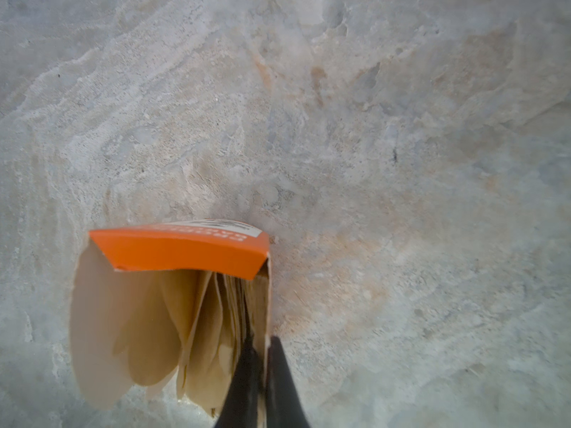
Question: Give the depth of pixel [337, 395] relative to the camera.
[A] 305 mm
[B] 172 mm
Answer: [B]

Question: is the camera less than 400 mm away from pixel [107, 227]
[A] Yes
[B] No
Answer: [A]

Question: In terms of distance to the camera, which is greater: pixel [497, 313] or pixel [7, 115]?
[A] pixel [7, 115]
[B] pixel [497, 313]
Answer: [A]

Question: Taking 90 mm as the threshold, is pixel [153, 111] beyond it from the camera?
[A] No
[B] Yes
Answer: [B]

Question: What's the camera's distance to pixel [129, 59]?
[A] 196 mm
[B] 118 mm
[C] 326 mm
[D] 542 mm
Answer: [A]

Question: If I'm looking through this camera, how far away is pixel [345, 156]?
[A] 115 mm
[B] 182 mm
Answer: [B]

